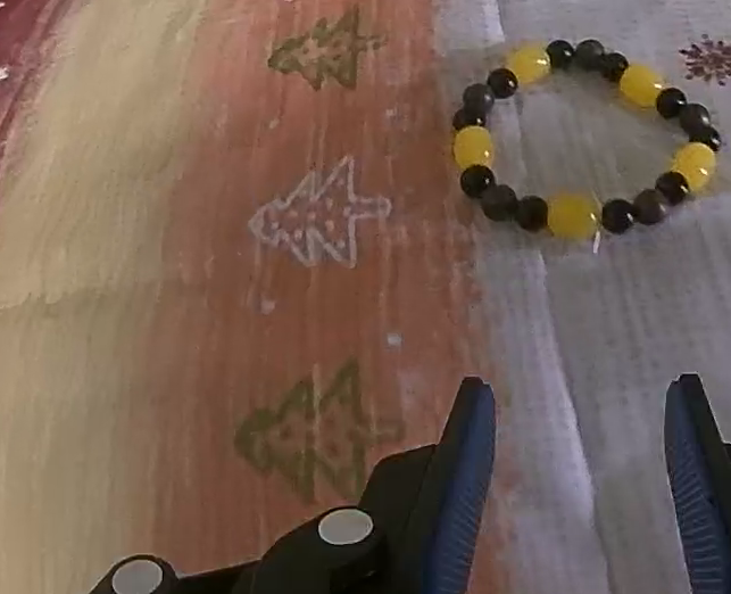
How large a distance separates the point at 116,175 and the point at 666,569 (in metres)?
0.209

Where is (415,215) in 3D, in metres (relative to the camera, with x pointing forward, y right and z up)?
(0.198, 0.014, 0.023)

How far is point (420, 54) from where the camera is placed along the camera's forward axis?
229 millimetres

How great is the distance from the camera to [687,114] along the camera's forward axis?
0.623 ft

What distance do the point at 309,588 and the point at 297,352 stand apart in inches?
4.44

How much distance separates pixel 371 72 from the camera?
0.753 ft

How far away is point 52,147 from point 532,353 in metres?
0.199

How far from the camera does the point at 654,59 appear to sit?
0.682ft

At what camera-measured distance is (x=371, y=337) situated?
18.3cm

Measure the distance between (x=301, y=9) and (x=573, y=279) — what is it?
154mm

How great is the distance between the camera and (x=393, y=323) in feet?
0.603

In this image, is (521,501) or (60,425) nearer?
(521,501)

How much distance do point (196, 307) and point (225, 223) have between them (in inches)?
1.13

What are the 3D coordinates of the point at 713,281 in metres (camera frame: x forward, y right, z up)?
(0.168, 0.091, 0.003)

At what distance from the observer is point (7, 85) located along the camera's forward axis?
0.284m

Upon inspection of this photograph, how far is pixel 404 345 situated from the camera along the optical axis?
0.590ft

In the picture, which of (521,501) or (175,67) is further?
(175,67)

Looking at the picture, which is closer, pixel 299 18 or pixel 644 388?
pixel 644 388

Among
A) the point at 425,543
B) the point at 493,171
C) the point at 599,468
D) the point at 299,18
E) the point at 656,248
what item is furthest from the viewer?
the point at 299,18

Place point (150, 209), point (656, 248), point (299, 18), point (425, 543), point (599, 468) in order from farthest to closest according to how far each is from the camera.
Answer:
point (299, 18) → point (150, 209) → point (656, 248) → point (599, 468) → point (425, 543)

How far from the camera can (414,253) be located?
192 millimetres

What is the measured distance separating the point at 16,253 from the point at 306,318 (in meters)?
0.121

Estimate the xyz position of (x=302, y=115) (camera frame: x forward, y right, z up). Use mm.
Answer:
(226, -22, 59)
